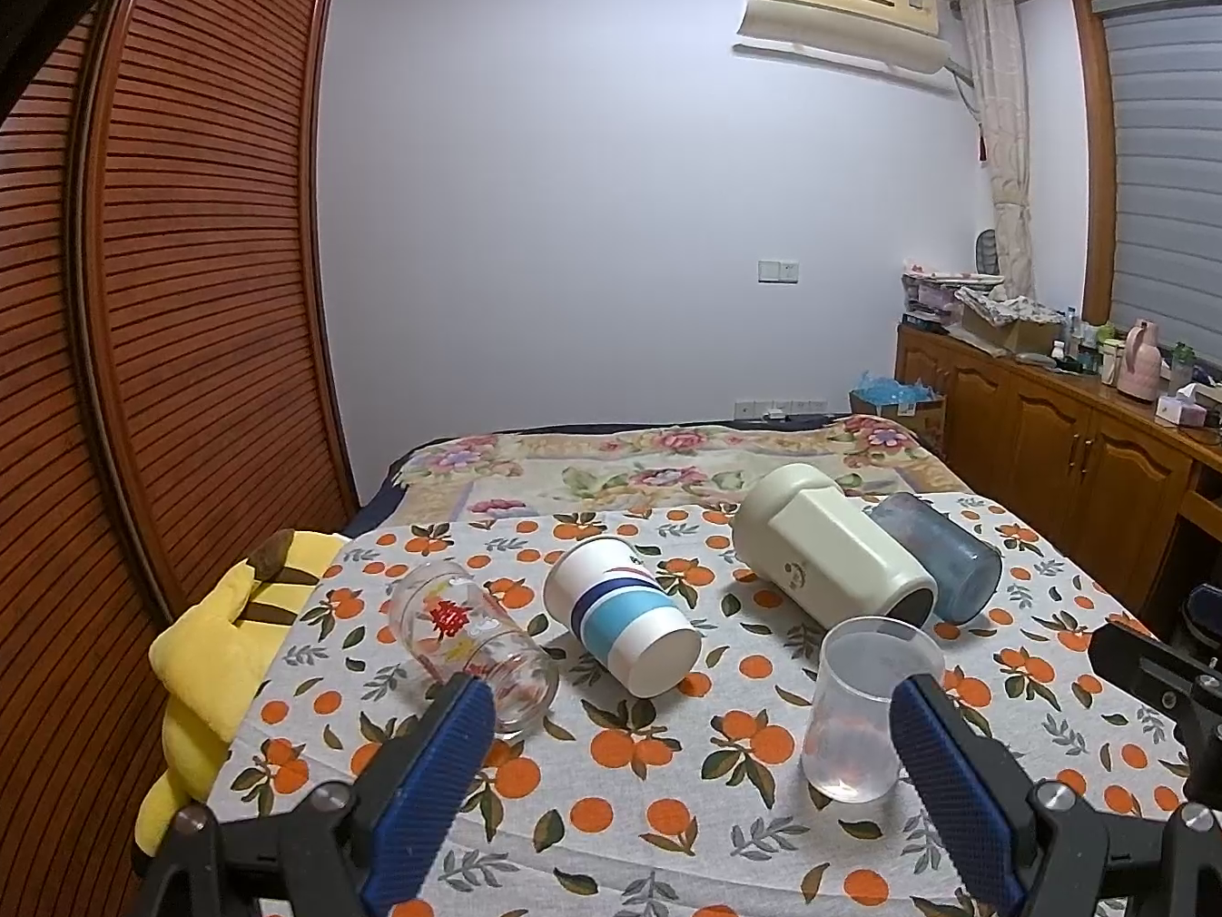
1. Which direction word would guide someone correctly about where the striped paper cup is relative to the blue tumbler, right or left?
Left
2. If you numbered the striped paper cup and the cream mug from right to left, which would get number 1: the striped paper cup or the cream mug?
The cream mug
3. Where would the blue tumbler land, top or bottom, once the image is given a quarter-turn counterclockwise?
Top
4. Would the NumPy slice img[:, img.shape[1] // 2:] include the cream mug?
Yes
